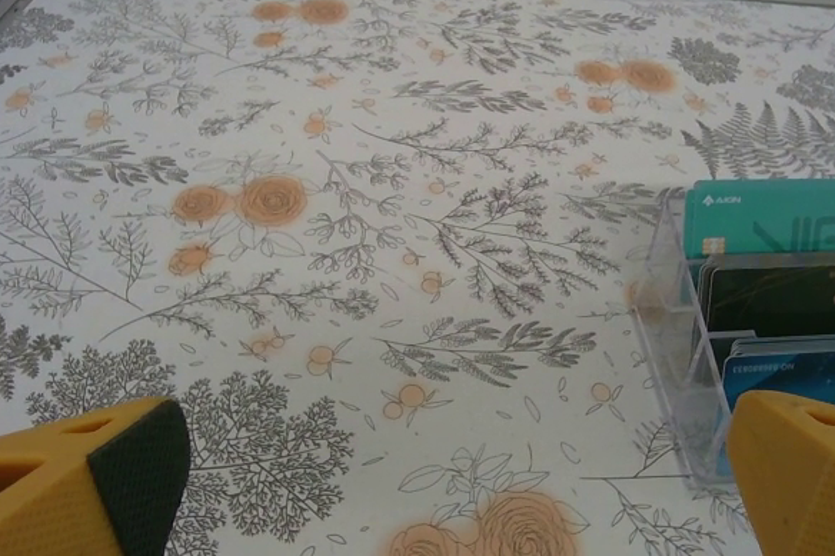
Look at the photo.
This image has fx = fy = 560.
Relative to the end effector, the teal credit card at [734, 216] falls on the right.
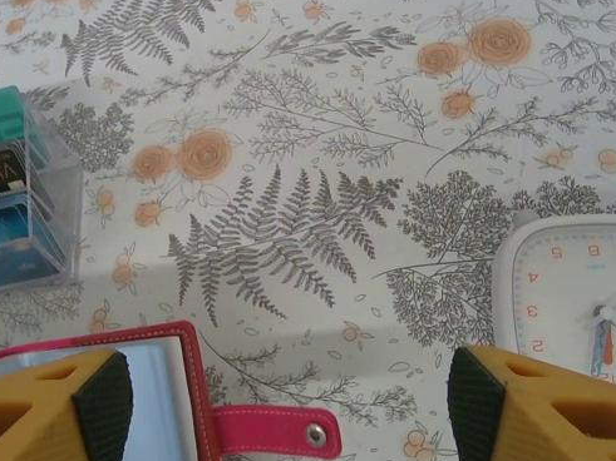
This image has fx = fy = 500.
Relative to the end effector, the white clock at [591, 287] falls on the right.
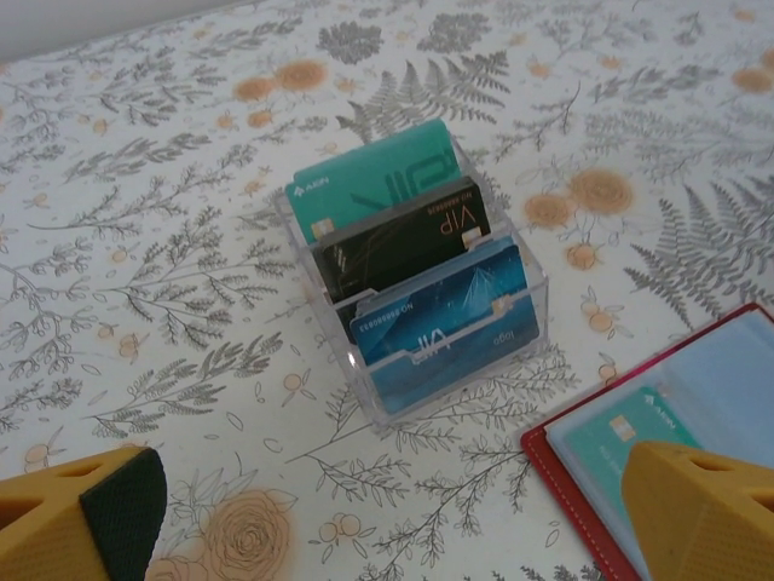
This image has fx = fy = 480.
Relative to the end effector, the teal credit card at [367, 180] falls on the left.
